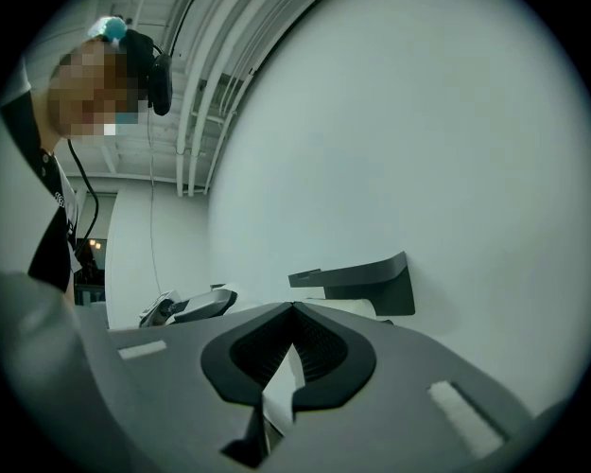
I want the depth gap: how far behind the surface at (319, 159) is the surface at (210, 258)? Around 1.35 metres.
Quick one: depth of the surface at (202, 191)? Around 1.92 metres.
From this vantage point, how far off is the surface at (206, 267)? Around 1.80 metres.
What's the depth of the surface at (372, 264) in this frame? Around 0.13 metres.
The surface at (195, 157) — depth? Around 1.27 metres.
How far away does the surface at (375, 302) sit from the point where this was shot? Around 0.20 metres.
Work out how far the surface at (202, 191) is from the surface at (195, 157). Around 0.75 metres.
